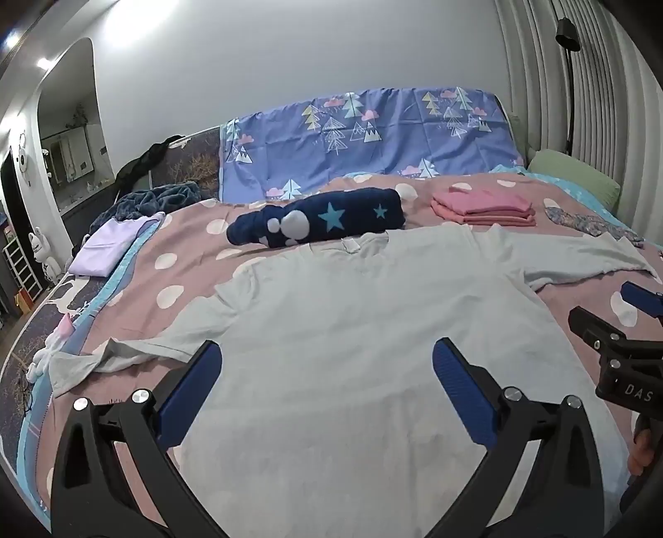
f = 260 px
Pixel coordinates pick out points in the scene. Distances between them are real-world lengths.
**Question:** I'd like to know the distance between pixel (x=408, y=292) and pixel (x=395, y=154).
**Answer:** Roughly 89.1cm.

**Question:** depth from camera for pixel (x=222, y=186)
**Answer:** Roughly 101.7cm.

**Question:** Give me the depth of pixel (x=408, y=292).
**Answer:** Roughly 32.7cm.

